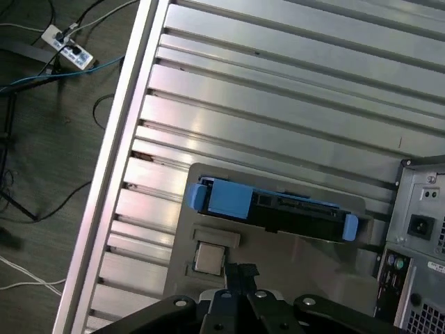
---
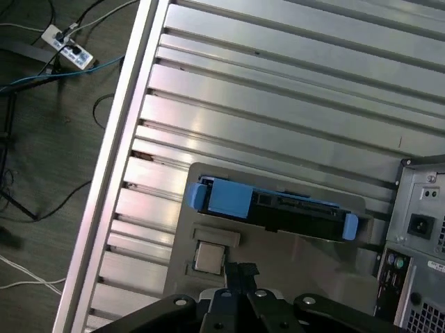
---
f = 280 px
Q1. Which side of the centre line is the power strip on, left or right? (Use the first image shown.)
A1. Left

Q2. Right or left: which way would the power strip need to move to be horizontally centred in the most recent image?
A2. Right

